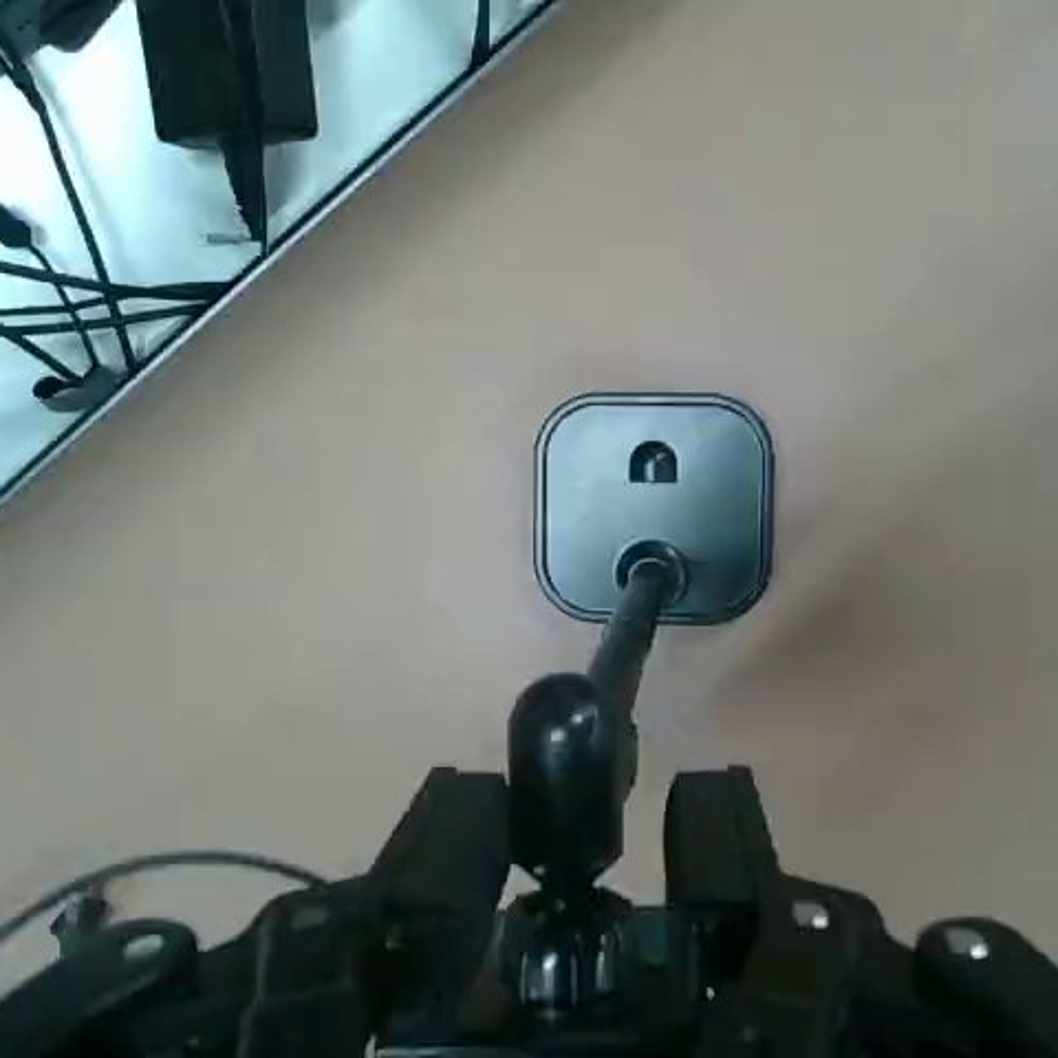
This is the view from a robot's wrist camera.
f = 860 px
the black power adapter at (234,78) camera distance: 419 millimetres
